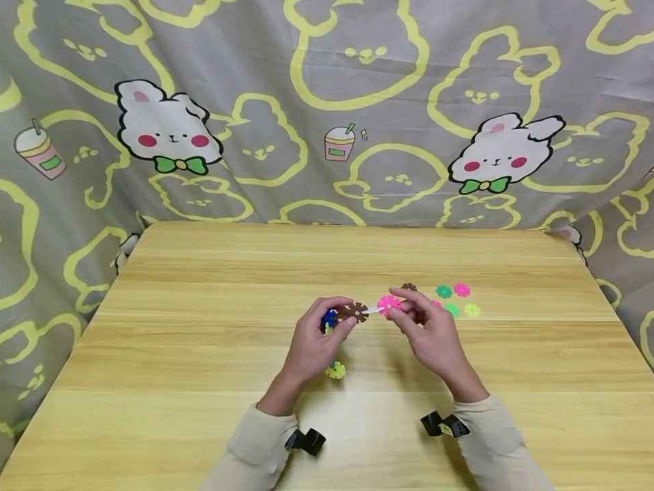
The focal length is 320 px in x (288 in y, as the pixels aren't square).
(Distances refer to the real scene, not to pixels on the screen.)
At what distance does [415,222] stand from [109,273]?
0.641 meters

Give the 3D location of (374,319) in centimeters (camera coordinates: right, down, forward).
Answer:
(9.1, 15.4, 59.2)

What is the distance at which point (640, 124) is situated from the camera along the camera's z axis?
487mm

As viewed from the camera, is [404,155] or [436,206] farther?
[436,206]

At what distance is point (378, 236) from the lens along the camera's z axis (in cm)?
73.5

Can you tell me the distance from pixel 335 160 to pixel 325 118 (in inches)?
3.64

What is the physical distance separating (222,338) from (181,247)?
0.261 meters

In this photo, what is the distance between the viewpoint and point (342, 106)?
1.711ft

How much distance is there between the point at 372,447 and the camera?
0.463 m

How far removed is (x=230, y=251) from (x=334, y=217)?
0.247m

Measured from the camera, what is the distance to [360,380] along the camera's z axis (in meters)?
0.522

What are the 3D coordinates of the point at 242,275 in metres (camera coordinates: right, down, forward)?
(-0.172, 0.067, 0.668)

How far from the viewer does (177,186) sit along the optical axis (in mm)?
689

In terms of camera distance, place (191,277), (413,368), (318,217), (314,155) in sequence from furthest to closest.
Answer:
(318,217) > (191,277) > (314,155) > (413,368)

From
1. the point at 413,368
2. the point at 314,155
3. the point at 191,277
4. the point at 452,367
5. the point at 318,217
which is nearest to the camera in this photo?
the point at 452,367

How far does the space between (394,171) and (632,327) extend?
0.575m

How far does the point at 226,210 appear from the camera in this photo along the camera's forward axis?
0.740m

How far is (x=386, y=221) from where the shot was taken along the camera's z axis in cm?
73.0

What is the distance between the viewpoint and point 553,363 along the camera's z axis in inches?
20.56

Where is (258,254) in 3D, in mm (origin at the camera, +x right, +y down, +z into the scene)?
(-146, 22, 702)

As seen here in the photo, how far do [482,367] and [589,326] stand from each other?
9.73 inches

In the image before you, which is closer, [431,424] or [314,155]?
[431,424]

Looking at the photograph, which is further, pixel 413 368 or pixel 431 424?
pixel 413 368
